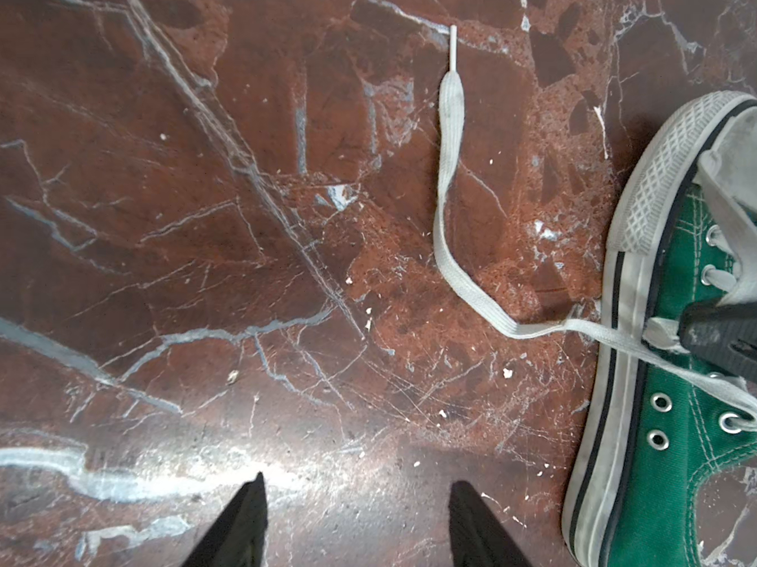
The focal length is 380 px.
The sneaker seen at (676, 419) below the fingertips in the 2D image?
No.
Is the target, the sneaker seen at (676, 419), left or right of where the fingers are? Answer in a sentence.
The sneaker seen at (676, 419) lies to the gripper's right.
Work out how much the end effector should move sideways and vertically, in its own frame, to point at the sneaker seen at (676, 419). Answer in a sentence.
To center the sneaker seen at (676, 419) on the tool axis, the gripper moves 0.157 m right and 0.048 m down.
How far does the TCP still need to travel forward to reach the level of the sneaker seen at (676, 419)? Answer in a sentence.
Along the tool axis, the sneaker seen at (676, 419) sits beyond the tool tip by 0.074 m.
